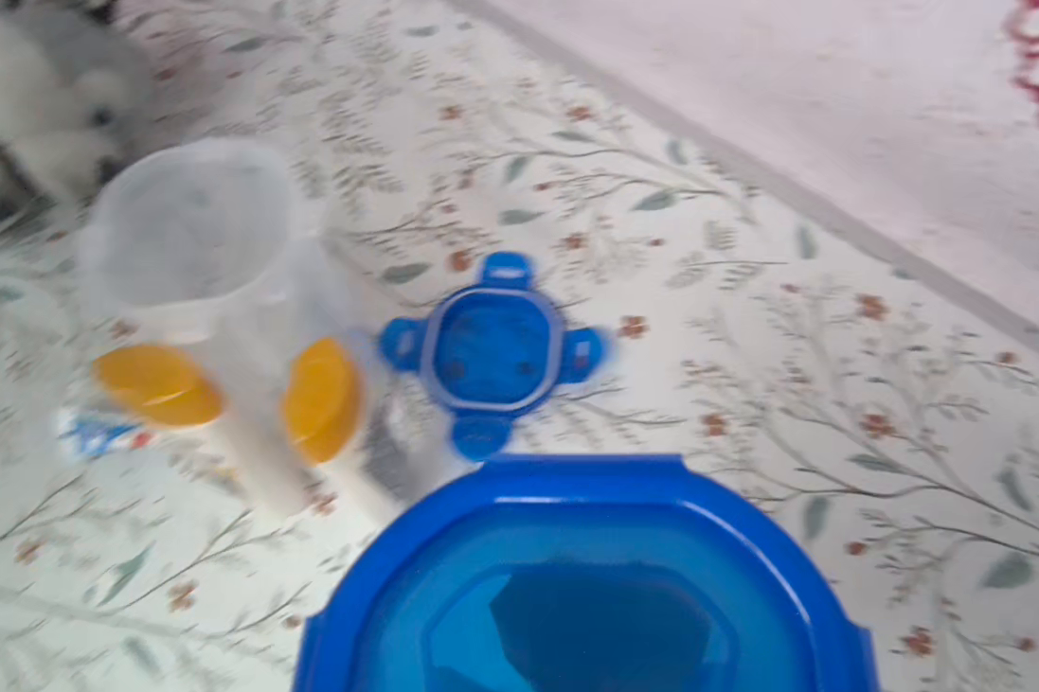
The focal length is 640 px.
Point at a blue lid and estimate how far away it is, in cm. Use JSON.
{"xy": [491, 349], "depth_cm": 37.9}
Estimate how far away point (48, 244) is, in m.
0.413
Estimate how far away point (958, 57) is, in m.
0.349
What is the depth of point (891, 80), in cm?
38.0
